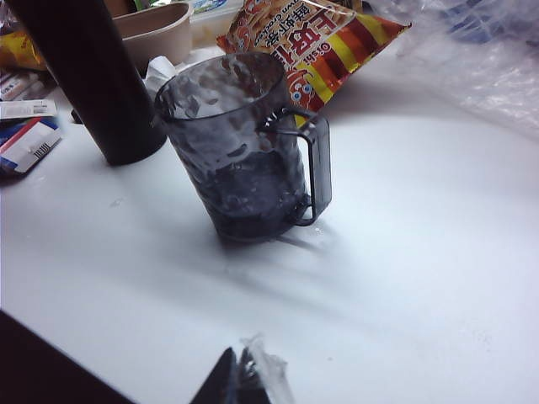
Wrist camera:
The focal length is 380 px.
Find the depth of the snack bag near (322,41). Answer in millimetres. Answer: 335 mm
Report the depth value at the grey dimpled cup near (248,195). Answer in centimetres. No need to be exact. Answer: 23 cm
